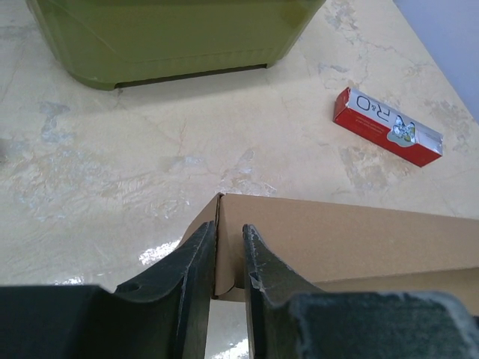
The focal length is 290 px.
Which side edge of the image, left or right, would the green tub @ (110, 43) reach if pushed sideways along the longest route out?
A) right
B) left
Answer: A
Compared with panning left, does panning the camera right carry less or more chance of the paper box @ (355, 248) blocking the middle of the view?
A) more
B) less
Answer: A
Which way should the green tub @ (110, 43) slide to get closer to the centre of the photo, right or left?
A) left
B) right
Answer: B
